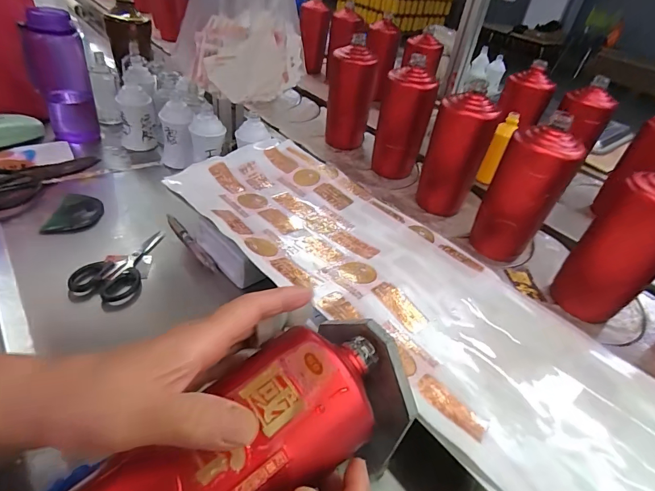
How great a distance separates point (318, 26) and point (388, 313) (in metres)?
0.93

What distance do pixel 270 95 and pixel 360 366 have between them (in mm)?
483

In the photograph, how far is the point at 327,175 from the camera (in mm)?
575

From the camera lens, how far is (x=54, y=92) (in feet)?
2.07

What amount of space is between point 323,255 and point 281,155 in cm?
23.9

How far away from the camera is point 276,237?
45.7cm

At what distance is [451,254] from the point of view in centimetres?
47.2

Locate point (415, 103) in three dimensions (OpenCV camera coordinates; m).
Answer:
(0.140, -0.227, 0.601)

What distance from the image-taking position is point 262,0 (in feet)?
1.63

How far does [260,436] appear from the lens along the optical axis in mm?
196

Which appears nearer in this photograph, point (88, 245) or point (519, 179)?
point (519, 179)

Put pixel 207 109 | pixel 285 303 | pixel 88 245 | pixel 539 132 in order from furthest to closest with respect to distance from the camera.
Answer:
pixel 207 109 → pixel 88 245 → pixel 539 132 → pixel 285 303

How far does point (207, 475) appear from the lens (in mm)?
184

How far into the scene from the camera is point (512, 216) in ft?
1.57

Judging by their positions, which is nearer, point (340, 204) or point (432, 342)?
point (432, 342)

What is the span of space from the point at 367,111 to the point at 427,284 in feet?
1.40

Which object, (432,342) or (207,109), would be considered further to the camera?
(207,109)

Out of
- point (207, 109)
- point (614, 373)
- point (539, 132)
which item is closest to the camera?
point (614, 373)

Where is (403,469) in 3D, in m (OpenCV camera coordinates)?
(0.066, 0.194, 0.327)

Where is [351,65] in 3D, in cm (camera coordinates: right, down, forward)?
(4.2, -31.8, 66.6)

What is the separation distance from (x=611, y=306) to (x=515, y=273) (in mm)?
109

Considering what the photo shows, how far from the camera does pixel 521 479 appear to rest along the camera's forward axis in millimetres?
273

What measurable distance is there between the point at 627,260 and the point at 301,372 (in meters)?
0.40
